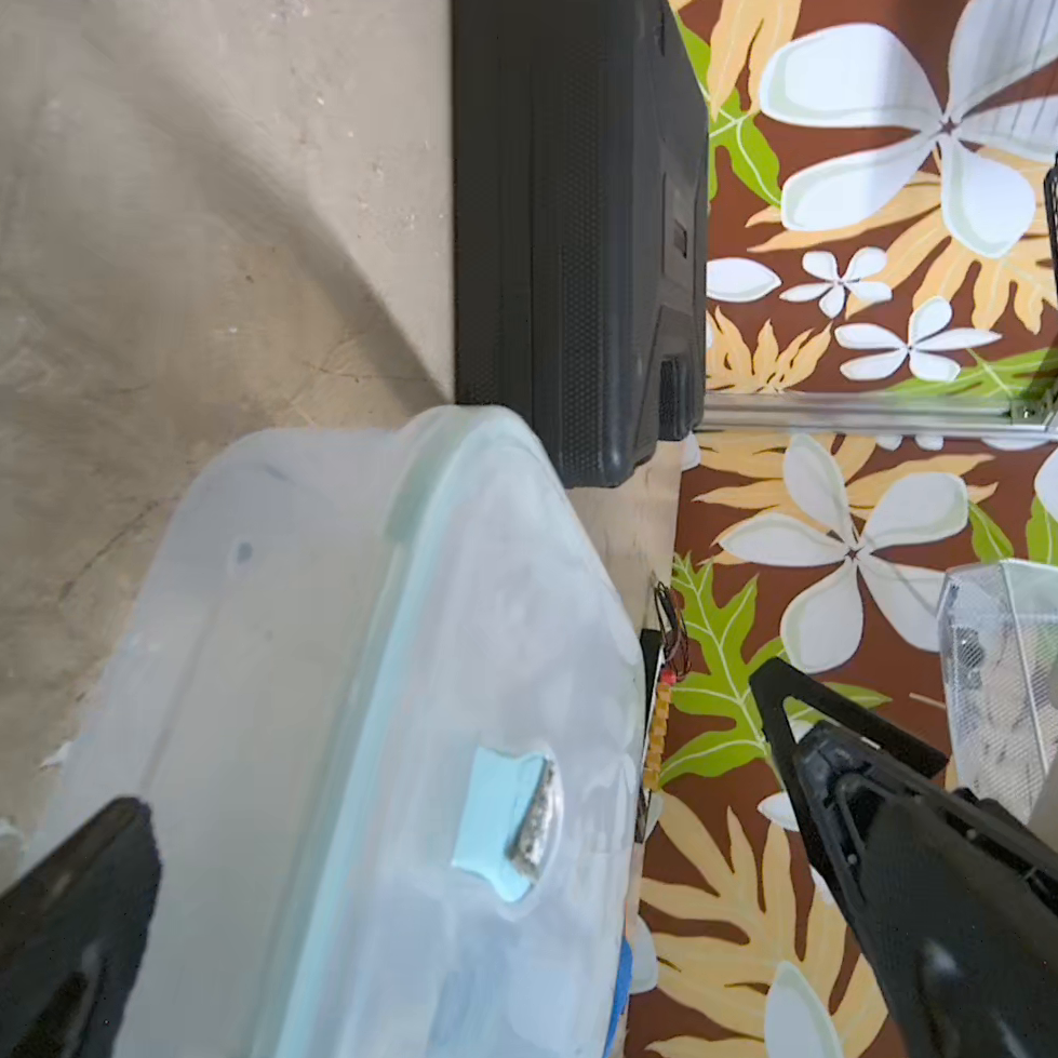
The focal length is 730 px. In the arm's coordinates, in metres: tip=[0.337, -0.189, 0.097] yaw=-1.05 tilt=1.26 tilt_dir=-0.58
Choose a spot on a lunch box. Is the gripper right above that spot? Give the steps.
Lunch box: pixel (380, 694)
Spot straight below the gripper: (376, 813)
Error right in the picture ≈ 0.002 m
Error up in the picture ≈ 0.015 m
Picture right, in the arm's axes = (cos(yaw), sin(yaw)) = (cos(-1.05), sin(-1.05)) = (0.498, -0.867)
Picture up, in the arm's axes = (-sin(yaw), cos(yaw)) = (0.867, 0.498)
Move = error right · picture right + error up · picture up = 0.002 · (0.498, -0.867) + 0.015 · (0.867, 0.498) = (0.014, 0.006) m
Goal = tip + move = (0.337, -0.189) + (0.014, 0.006) = (0.351, -0.183) m
Distance to move = √(0.014² + 0.006²) = 0.015 m
Lined up (within 0.02 m)? 0.015 < 0.02, so yes
